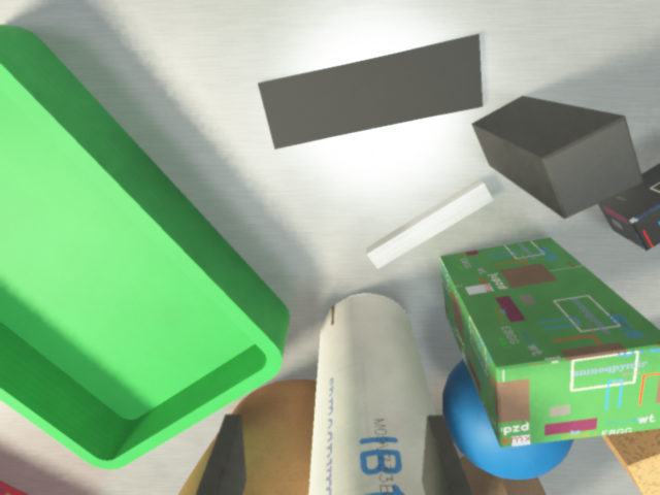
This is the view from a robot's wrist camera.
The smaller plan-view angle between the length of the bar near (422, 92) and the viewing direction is 76 degrees.
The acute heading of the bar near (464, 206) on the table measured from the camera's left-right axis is 35 degrees.
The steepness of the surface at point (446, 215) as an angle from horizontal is 0 degrees.
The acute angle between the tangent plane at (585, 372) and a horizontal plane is 0 degrees.
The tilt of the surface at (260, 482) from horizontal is 83 degrees.
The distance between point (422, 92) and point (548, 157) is 7.9 cm.
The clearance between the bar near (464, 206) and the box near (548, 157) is 0.8 cm.
